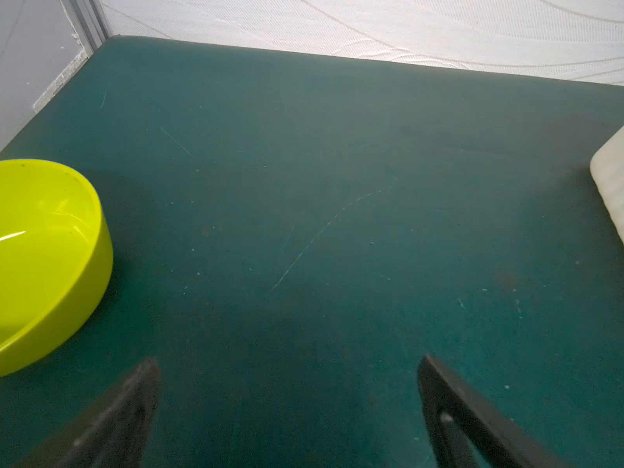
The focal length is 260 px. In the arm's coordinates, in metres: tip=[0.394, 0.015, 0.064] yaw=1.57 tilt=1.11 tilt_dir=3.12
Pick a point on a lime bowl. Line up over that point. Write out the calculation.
Lime bowl: at (15, 247)
Going straight down, the gripper lands at: (283, 394)
Error right in the image ≈ -0.180 m
Error up in the image ≈ 0.078 m
Image right, in the arm's axes = (cos(yaw), sin(yaw)) = (cos(1.57), sin(1.57)) = (0.001, 1.000)
Image up, in the arm's axes = (-sin(yaw), cos(yaw)) = (-1.000, 0.001)
Move = error right * image right + error up * image up = -0.180 * (0.001, 1.000) + 0.078 * (-1.000, 0.001) = (-0.078, -0.180) m
Goal = tip + move = (0.394, 0.015) + (-0.078, -0.180) = (0.316, -0.165) m
Distance to move = sqrt((-0.078)^2 + (-0.180)^2) = 0.196 m
Lined up to begin with (within 0.02 m)? 0.196 >= 0.02, so no
